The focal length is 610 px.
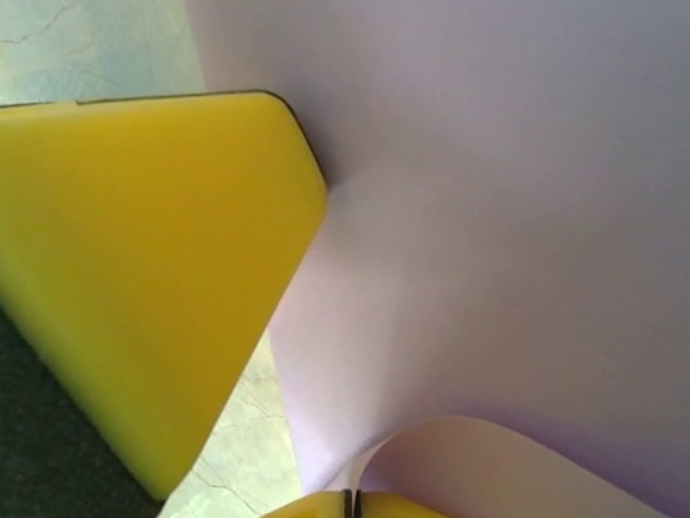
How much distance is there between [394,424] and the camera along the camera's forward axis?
0.088 meters

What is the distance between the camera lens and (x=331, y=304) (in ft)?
0.285

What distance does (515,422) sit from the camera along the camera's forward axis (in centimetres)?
7.1

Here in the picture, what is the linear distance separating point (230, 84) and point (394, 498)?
0.061m

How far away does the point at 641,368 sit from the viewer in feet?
0.184

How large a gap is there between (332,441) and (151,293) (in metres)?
0.062

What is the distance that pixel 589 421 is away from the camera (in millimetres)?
63

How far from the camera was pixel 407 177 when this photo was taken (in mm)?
67

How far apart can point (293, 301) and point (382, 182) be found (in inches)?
1.21

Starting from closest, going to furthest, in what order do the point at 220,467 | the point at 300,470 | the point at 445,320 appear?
1. the point at 445,320
2. the point at 300,470
3. the point at 220,467

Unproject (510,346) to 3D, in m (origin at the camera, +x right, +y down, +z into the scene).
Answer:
(0.018, 0.010, 0.066)

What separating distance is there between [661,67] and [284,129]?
0.124 ft

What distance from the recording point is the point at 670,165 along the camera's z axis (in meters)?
0.047

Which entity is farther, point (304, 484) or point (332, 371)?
point (304, 484)

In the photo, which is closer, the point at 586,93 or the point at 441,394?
the point at 586,93

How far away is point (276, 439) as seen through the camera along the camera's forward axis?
0.119 metres

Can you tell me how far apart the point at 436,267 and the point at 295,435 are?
5.8cm

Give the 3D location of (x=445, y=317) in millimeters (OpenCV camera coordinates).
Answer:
(12, 7, 72)

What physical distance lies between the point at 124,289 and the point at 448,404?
0.151 ft

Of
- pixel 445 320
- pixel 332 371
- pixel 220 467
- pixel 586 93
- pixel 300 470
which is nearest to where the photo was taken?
pixel 586 93

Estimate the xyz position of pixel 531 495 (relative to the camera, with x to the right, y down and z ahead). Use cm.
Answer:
(2.2, 2.8, 7.0)

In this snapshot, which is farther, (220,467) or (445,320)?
(220,467)

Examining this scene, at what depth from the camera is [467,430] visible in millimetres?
76
